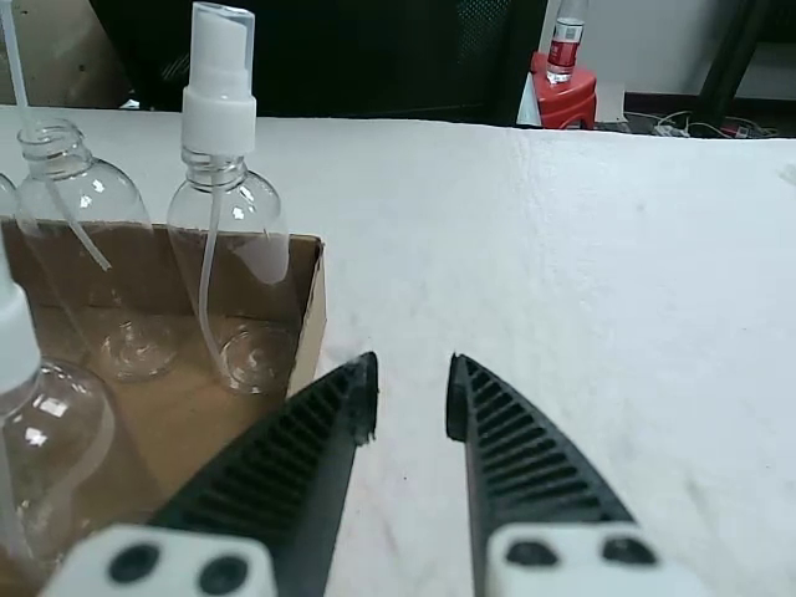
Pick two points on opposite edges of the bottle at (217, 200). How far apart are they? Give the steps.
Real size ≈ 4.3 cm
Edges: (170, 208), (275, 191)
Apparent size = √((275 − 170)² + (208 − 191)²) = 106 px
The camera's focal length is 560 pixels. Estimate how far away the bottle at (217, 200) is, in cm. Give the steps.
Depth = focal length × real size ÷ apparent size = 560 × 4.3 ÷ 106 = 22.7 cm
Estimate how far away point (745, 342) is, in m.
0.352
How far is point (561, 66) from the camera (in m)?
1.631
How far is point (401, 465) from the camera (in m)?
0.275
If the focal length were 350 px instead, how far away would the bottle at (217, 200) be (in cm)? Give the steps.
Depth = focal length × real size ÷ apparent size = 350 × 4.3 ÷ 106 = 14.2 cm
